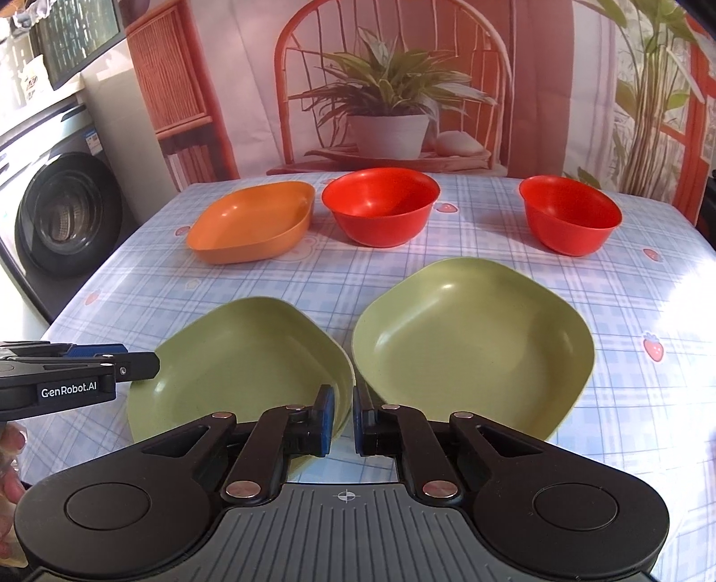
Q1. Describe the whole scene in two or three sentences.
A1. A table with a blue and white plaid cloth holds two olive-green dishes, an orange dish and two red bowls. A dark gripper reaches in from the bottom, and part of another one shows at the left. Behind the table are a backdrop with a chair and a potted plant, and a front-loading washing machine on the left.

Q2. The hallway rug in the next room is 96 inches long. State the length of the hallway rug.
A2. The hallway rug is 96 inches long.

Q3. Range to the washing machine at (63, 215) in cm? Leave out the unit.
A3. 101.6

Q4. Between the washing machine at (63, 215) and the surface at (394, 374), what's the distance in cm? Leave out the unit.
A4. 153.3

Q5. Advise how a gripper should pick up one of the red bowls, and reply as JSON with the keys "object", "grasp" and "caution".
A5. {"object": "red bowl", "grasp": "Place one jaw inside the rim and the other outside, then close gently and lift straight up.", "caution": "Keep the bowl level and avoid squeezing the wall too hard."}

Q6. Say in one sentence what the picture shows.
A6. The picture shows a robot gripper in front of a table set with green, orange and red dishes.

